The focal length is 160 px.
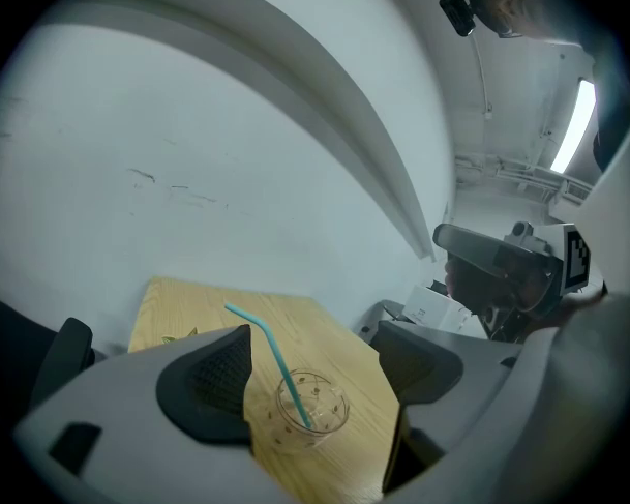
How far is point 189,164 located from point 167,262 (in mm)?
277

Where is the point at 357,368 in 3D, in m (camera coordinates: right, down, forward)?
(0.109, 0.299, 0.338)

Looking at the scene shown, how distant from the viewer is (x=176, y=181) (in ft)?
0.99

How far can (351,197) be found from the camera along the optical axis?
71.9 centimetres

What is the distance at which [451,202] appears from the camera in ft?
6.91

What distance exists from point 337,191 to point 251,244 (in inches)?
16.64

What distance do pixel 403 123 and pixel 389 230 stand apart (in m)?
0.69

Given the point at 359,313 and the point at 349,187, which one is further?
the point at 359,313

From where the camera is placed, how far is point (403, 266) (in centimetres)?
153.0

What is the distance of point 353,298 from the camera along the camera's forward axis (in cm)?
101.1

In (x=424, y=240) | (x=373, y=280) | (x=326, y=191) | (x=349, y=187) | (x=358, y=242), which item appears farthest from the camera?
(x=424, y=240)

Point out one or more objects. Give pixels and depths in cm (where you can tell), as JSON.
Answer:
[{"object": "table", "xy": [177, 304], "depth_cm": 29.0}, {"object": "cup", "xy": [310, 408]}, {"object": "straw", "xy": [282, 366]}]

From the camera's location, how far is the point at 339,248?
2.530 ft

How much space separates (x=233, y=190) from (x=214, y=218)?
9.7 cm

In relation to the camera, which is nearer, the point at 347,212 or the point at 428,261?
the point at 347,212

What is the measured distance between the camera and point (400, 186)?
2.772 feet

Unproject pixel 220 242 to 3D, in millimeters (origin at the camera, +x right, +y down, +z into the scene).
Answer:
(-283, -28, 426)

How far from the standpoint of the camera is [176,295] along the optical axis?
1.028 feet
